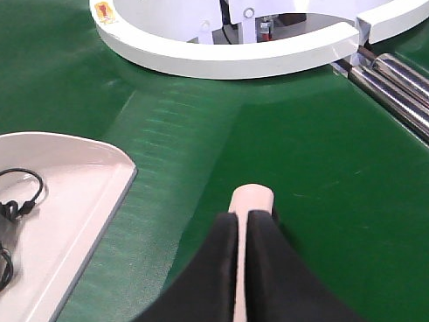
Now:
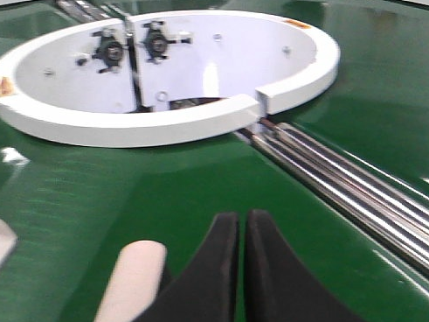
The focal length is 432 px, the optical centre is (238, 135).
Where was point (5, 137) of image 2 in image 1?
[112, 65]
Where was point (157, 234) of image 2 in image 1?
[261, 172]
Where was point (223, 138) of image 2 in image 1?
[319, 70]
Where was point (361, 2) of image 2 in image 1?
out of view
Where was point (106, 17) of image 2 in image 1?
out of view
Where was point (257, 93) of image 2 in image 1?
[357, 20]
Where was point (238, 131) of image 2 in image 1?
[335, 63]
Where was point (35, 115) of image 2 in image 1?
[138, 44]
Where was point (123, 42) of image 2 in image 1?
out of view
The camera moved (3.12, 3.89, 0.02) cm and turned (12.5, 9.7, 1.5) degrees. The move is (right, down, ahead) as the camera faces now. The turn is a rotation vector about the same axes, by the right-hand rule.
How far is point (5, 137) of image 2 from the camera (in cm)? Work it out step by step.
Same point in image 1: (112, 65)
Lens distortion: small
With the camera's turn undone = (112, 65) rotated by (-12.5, -9.7, -1.5) degrees = (29, 163)
Parallax in y = 163 - 137 = 26 px
Pixels from centre = 163 - 135 = 28 px
Depth = (focal length · move down - pixels from centre · move ahead) / parallax = (432 · 3.89 - 28 · 0.02) / 26 = (1680.48 - 0.56) / 26 = 1679.92 / 26 = 64.6 cm
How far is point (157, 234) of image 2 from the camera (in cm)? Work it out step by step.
Same point in image 1: (261, 172)
Lens distortion: small
With the camera's turn undone = (261, 172) rotated by (-12.5, -9.7, -1.5) degrees = (189, 271)
Parallax in y = 271 - 234 = 37 px
Pixels from centre = 271 - 135 = 136 px
Depth = (focal length · move down - pixels from centre · move ahead) / parallax = (432 · 3.89 - 136 · 0.02) / 37 = (1680.48 - 2.72) / 37 = 1677.76 / 37 = 45.3 cm
